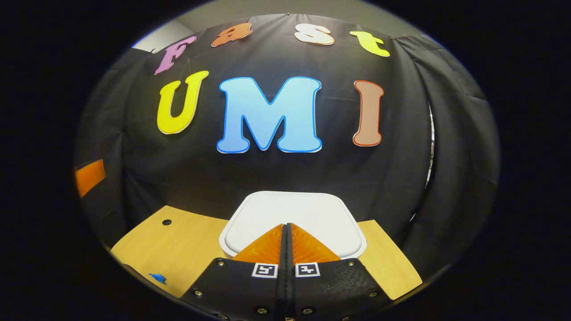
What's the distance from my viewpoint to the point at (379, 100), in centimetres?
41.9 centimetres
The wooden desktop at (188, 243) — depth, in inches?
13.4 inches
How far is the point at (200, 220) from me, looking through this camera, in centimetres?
49.4 centimetres
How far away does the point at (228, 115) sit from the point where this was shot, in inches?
16.1 inches
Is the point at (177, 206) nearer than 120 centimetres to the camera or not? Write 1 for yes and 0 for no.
1
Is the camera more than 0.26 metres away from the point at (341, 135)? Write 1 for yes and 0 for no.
1
